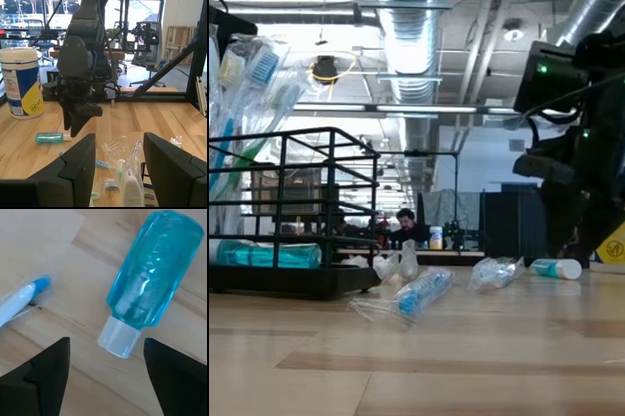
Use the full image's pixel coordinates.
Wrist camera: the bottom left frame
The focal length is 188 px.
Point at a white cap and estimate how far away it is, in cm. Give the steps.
Pixel: (119, 336)
Edge pixels: (102, 330), (135, 346)
Span in pixels = √((135 - 102)² + (346 - 330)²) = 37 px
True span ≈ 2.2 cm
Depth = focal length · true span / span in pixels = 188 · 2.2 / 37 = 11.2 cm
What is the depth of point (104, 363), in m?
0.135
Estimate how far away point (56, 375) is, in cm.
7.6
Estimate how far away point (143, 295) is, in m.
0.111
